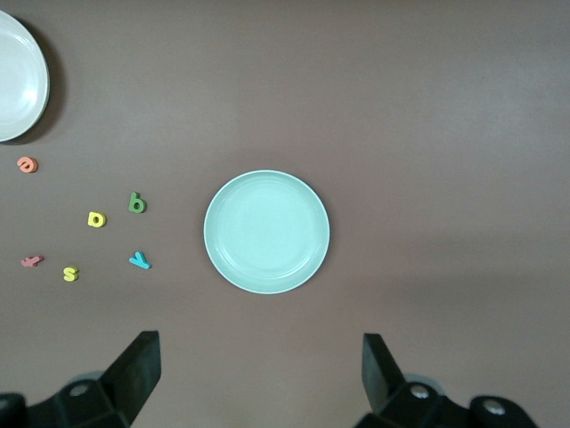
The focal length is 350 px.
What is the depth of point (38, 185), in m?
0.573
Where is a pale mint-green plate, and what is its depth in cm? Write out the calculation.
Location: (265, 223)
Opposite edges: (204, 232), (329, 232)
Span in the image = 329 − 204 = 125 px
True span ≈ 19.7 cm
Distance from the camera = focal length × true span ÷ span in the image = 350 × 19.7 ÷ 125 = 55.2 cm
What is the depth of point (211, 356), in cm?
60.4
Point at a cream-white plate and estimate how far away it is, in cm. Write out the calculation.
Location: (24, 78)
Opposite edges: (24, 28), (24, 132)
Span in the image = 132 − 28 = 104 px
True span ≈ 15.4 cm
Distance from the camera = focal length × true span ÷ span in the image = 350 × 15.4 ÷ 104 = 51.8 cm
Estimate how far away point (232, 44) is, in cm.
52.8
